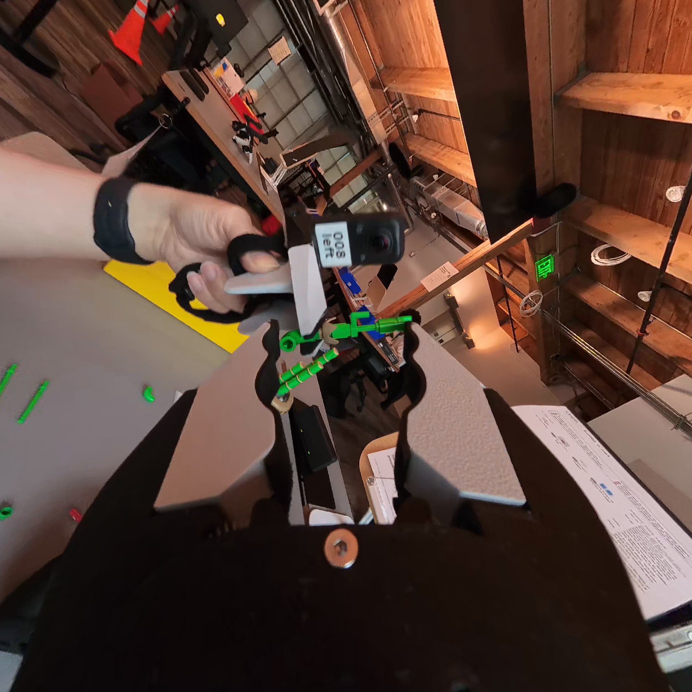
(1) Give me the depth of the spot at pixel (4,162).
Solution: about 20.9 cm
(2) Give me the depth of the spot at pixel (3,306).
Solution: about 29.7 cm
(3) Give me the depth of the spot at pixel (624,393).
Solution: about 464.7 cm
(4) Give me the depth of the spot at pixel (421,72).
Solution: about 450.9 cm
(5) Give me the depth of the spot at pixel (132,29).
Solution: about 325.6 cm
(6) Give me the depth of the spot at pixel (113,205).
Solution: about 21.3 cm
